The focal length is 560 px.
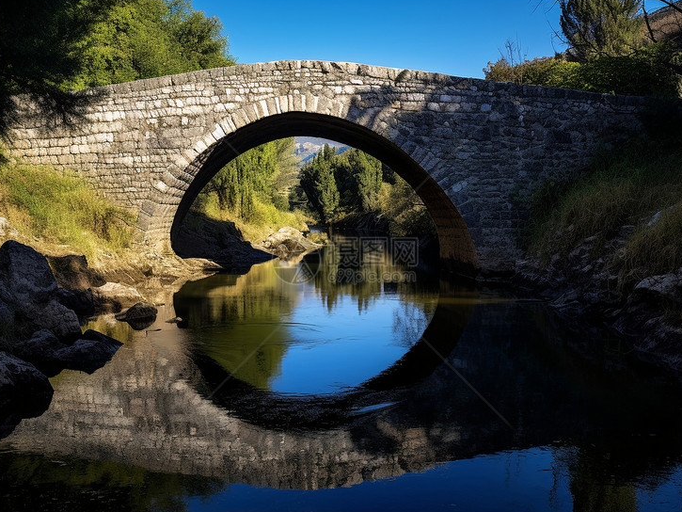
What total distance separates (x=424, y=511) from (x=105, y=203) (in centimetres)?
948

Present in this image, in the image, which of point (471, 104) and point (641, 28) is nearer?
point (471, 104)

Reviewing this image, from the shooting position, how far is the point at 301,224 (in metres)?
28.6

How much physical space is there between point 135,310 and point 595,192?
739 cm

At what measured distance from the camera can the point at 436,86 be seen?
10446 mm

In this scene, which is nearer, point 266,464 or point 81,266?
point 266,464

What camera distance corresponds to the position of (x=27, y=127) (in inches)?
427

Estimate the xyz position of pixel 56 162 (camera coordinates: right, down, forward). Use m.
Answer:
(-5.45, -1.80, 10.90)

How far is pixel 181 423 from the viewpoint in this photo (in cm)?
402

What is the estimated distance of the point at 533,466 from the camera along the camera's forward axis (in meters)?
3.34

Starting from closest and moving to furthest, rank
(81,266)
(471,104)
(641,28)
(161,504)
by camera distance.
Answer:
(161,504) < (81,266) < (471,104) < (641,28)

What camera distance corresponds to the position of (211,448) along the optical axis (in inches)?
141

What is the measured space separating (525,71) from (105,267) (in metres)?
11.7

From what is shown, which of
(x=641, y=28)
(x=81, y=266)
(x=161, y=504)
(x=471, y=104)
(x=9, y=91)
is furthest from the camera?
(x=641, y=28)

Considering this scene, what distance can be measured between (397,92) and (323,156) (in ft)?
107

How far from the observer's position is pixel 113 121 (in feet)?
34.7

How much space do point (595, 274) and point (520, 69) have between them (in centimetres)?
1050

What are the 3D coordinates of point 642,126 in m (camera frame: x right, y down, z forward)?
(5.82, -2.49, 10.85)

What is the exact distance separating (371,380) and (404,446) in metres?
1.47

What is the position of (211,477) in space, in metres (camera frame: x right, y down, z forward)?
(-0.74, 1.26, 3.22)

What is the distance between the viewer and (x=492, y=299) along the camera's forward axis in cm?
926

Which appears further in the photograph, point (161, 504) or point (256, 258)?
point (256, 258)

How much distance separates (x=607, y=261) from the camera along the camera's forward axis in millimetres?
7769
